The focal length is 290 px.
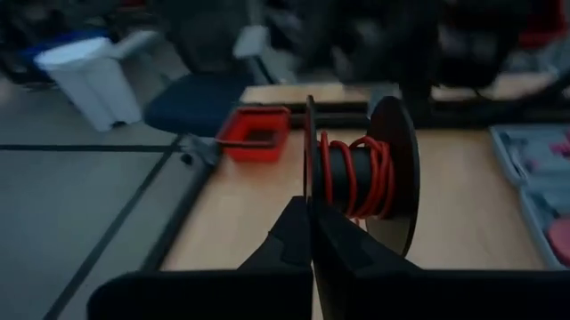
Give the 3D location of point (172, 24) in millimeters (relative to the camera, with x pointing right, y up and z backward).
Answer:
(-558, 675, -1396)

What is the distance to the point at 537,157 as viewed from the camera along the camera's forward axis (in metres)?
0.41

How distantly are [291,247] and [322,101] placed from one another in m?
0.58

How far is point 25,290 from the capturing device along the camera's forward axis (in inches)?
52.09

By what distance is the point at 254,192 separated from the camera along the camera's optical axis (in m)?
0.49

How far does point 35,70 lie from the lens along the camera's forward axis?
294.2cm

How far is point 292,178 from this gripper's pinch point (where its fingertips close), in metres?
0.39

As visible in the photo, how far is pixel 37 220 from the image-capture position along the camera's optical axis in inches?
64.86

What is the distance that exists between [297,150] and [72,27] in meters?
3.15

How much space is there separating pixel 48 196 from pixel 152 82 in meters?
1.36

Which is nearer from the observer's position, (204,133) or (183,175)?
(204,133)

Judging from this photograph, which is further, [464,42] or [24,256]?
[24,256]

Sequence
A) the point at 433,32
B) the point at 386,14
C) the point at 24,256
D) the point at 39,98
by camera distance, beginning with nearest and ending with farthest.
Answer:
the point at 433,32
the point at 386,14
the point at 24,256
the point at 39,98

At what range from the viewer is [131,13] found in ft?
11.03

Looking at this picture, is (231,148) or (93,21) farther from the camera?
(93,21)

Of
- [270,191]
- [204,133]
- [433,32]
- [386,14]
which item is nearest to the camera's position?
[433,32]

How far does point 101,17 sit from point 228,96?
2.89 metres

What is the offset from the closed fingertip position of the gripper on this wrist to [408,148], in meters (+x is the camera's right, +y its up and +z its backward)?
(0.038, 0.024, -0.003)

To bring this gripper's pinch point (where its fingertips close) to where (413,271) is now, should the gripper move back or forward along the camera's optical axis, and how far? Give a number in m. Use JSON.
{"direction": "back", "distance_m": 0.070}

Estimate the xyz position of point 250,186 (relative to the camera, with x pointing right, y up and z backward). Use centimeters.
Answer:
(-6.3, -4.1, -50.3)

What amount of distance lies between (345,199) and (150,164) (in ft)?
6.39

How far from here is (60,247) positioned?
147.0cm

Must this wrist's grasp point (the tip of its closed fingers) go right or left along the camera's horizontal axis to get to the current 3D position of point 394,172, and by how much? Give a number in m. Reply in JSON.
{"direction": "right", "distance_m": 0.036}

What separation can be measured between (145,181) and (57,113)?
5.423 feet

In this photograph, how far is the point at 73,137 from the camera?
7.442 ft

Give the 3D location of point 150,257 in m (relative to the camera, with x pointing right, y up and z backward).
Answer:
(-0.195, -0.136, -0.409)

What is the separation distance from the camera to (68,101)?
277.8 centimetres
